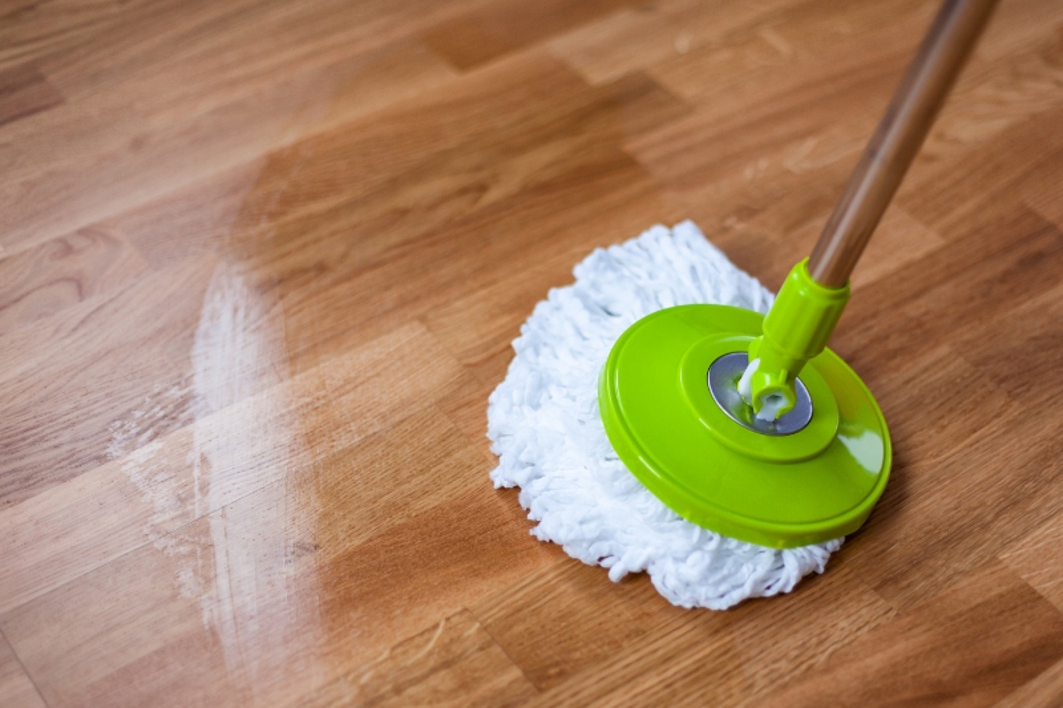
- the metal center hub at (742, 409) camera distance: 868 mm.
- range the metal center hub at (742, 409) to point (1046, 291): 262 mm.
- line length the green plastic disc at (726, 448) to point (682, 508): 42 mm.
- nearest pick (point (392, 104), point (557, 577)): Point (557, 577).
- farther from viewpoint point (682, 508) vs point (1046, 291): Point (1046, 291).
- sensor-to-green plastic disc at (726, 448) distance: 855 mm.
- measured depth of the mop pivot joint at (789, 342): 827 mm.
